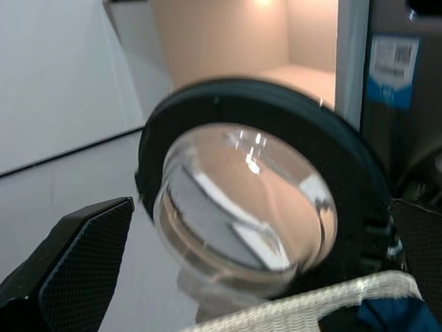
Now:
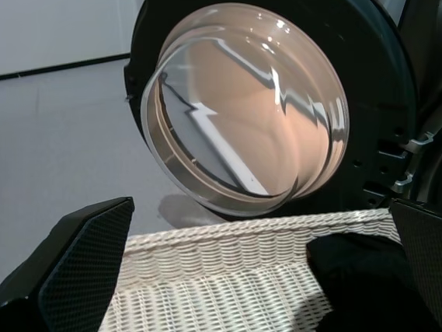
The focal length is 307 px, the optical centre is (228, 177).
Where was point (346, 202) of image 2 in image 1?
[347, 271]
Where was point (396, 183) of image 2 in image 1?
[389, 250]
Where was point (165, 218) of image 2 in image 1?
[184, 290]
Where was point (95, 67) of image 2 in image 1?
[103, 147]
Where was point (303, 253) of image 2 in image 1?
[316, 328]
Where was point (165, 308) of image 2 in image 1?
out of view
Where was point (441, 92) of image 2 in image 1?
[408, 173]
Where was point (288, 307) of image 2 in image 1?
out of view
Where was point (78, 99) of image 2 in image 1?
[90, 181]
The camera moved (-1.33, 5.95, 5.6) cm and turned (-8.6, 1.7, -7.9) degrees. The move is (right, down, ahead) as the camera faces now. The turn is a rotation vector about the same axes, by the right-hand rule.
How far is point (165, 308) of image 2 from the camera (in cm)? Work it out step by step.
Same point in image 1: out of view, so can't triangulate
Depth ≈ 31.7 cm
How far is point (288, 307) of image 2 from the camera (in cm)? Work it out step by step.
Same point in image 1: out of view, so can't triangulate
Depth ≈ 33.6 cm
